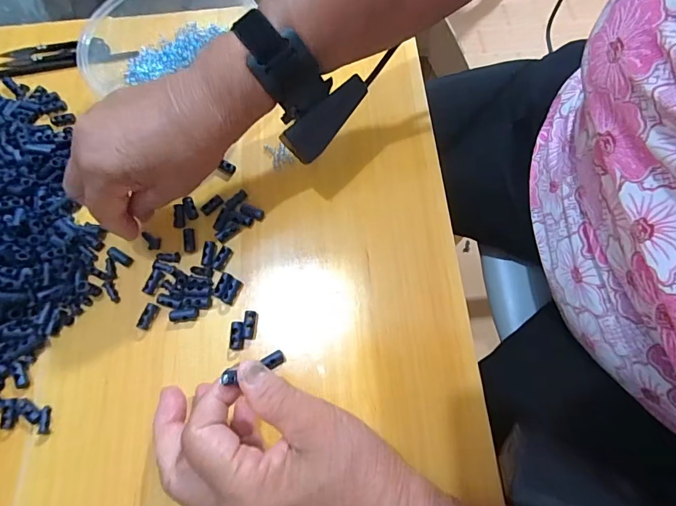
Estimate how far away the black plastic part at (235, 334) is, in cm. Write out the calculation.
Edges: (238, 321), (236, 351)
Actual span: about 2.1 cm
Span in the image = sqrt((238 - 236)^2 + (351 - 321)^2) = 30 px
Focal length: about 430 px
Depth = focal length * actual span / span in the image = 430 * 2.1 / 30 = 30.1 cm
